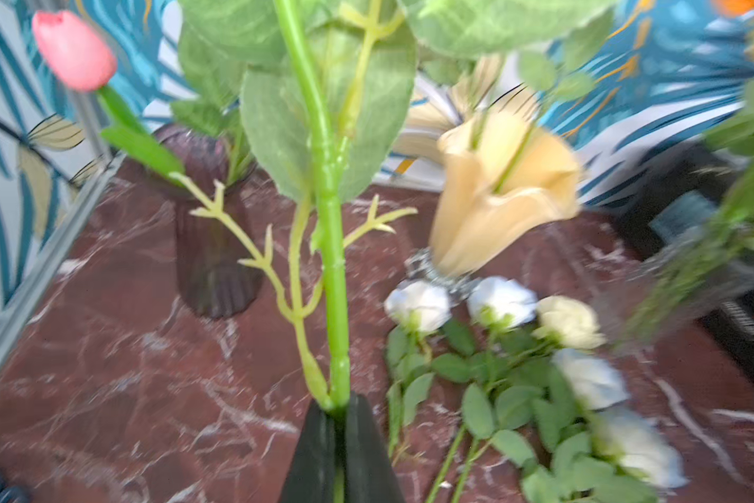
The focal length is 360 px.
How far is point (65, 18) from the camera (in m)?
0.214
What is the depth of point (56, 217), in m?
0.535
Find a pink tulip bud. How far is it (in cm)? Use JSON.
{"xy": [79, 57], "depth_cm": 22.0}
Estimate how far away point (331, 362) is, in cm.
8.8
